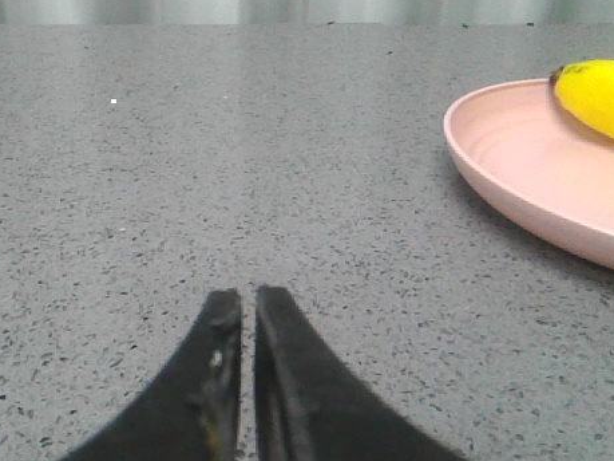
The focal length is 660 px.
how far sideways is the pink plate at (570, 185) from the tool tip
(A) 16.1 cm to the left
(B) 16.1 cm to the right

(B)

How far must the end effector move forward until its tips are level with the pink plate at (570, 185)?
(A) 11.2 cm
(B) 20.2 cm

(B)

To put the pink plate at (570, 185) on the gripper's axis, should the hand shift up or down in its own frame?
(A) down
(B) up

(A)

